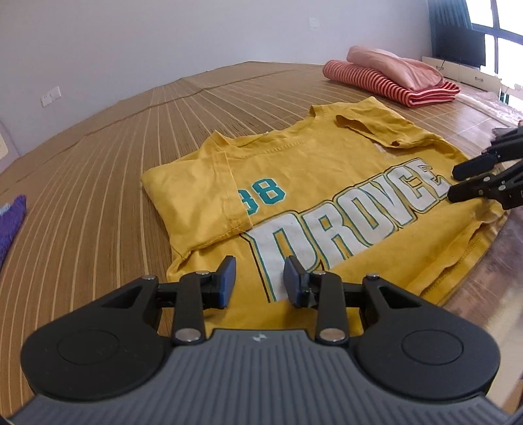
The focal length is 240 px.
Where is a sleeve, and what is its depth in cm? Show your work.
Location: (195, 196)
Edges: (162, 218), (237, 191)
Apparent size = sqrt((237 - 162)^2 + (218 - 191)^2) = 80 px
True size ≈ 7.4 cm
Depth = focal length * true size / apparent size = 240 * 7.4 / 80 = 22.2 cm
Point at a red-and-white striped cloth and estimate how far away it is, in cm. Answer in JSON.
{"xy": [342, 71], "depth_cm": 49.4}
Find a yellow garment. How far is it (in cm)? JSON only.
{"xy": [345, 191], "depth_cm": 20.9}
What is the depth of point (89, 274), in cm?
18.2
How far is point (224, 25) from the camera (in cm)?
133.8
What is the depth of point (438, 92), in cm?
36.6
